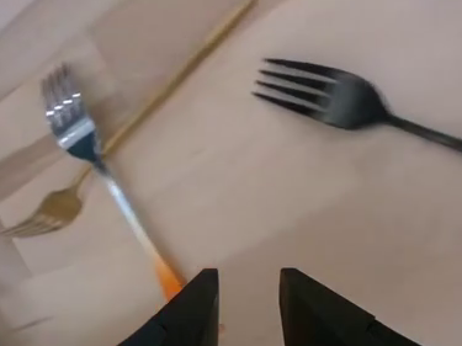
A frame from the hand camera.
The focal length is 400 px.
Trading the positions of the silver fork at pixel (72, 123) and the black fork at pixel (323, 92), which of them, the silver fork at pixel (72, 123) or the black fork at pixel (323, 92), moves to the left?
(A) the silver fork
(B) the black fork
(B) the black fork
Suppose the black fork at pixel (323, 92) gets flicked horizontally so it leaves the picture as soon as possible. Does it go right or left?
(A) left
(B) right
(B) right
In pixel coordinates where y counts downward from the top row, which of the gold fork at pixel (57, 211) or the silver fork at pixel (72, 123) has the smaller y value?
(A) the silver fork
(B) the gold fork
(A) the silver fork
